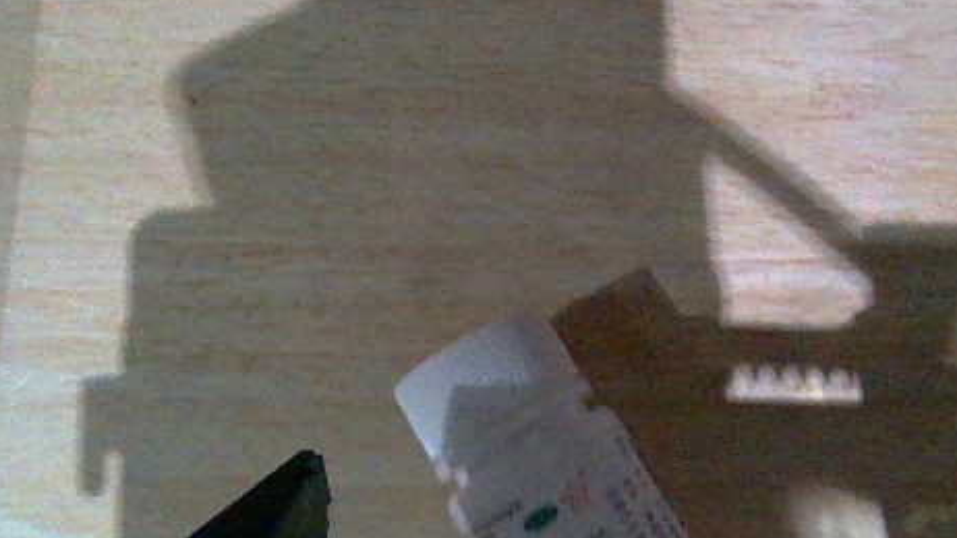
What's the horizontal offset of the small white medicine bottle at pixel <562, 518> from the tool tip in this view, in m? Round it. left by 0.01 metres
